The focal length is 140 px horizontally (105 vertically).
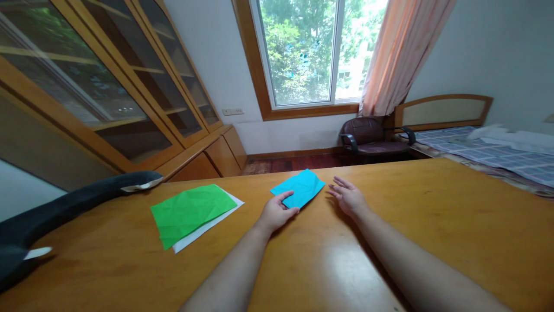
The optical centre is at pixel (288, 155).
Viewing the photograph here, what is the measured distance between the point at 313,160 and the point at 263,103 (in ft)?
3.86

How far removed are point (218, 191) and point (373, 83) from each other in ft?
6.04

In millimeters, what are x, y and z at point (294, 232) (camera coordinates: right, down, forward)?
(16, 268, 356)

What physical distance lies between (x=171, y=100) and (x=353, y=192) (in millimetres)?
2102

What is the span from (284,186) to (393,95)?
1.81 metres

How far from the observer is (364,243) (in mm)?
310

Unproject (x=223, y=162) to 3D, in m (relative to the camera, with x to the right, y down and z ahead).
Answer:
(-0.597, 0.088, 1.254)

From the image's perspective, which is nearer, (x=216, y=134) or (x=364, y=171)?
(x=364, y=171)

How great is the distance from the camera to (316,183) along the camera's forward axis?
1.545 ft

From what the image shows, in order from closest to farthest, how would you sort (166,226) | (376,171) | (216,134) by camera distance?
(166,226) → (376,171) → (216,134)

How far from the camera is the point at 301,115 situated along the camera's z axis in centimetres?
171.8

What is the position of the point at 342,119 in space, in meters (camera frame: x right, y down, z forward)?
(0.717, -0.638, 1.801)

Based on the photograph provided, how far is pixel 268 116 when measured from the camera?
64.76 inches

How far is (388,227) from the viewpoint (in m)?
0.29

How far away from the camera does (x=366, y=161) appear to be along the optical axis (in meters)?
1.91

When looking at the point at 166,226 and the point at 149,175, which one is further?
the point at 149,175

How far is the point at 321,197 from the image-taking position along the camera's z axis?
46.2 cm

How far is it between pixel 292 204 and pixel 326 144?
5.777 feet

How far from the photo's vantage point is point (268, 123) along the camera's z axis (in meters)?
1.74

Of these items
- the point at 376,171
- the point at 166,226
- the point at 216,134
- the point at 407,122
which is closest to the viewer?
the point at 166,226

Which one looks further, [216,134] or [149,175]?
[216,134]

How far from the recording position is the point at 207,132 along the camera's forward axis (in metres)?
1.29

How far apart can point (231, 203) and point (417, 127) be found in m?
2.15
